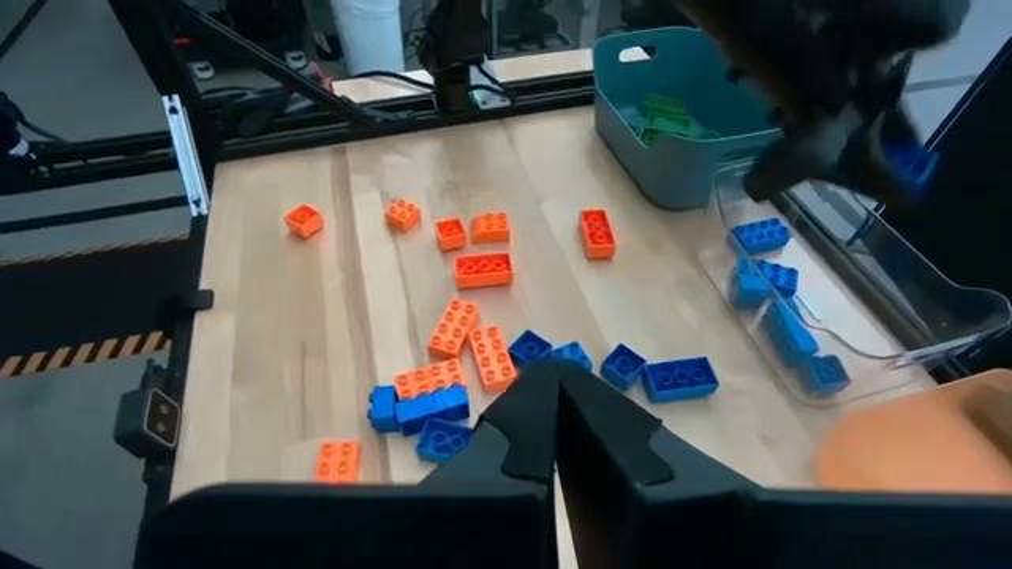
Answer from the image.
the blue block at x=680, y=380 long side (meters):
0.07
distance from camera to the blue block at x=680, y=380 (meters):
0.48
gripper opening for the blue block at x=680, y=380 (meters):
0.04
